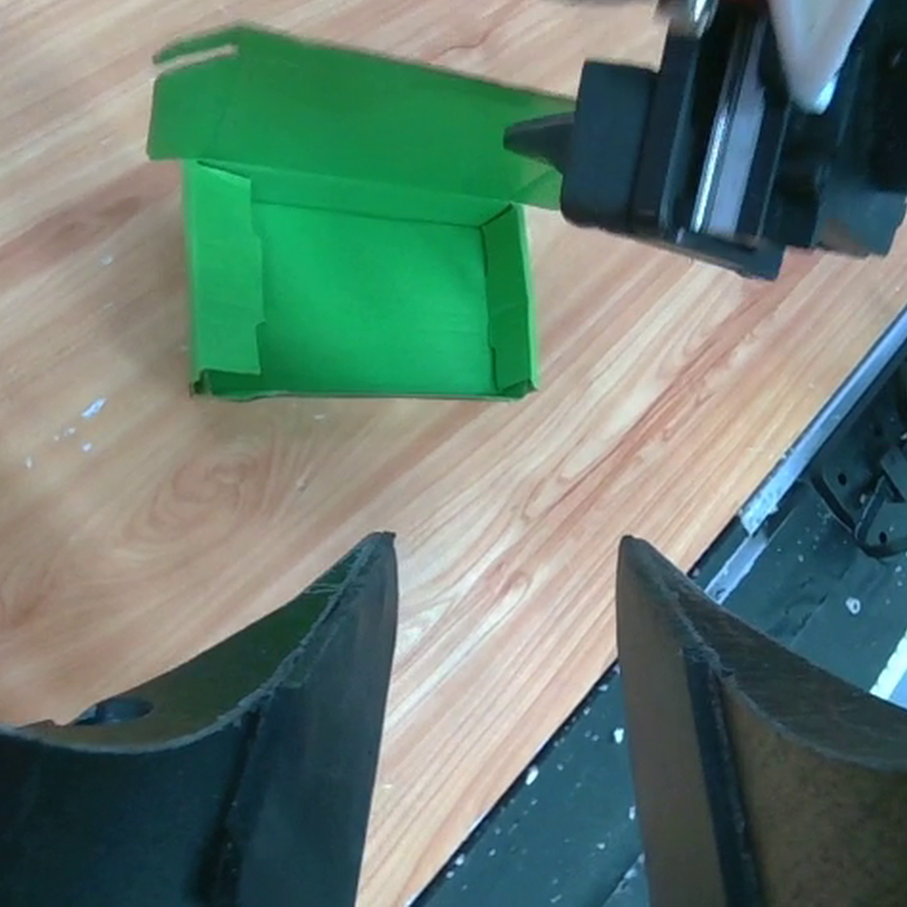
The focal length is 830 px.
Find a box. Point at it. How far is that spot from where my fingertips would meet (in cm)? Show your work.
Where the fingertips would meet: pixel (504, 552), depth ~ 14.9 cm
Box: pixel (358, 188), depth ~ 30.9 cm
Forward = object depth - fingertip depth = 30.9 - 14.9 = 16.0 cm
Right of the fingertips ~ -5.6 cm
Down from the fingertips ~ -11.7 cm
Total distance = sqrt(forward**2 + right**2 + down**2) = sqrt(16.0**2 + (-5.6)**2 + (-11.7)**2) = 20.6 cm
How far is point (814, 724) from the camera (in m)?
0.072
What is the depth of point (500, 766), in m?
0.330
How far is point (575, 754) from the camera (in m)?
0.344
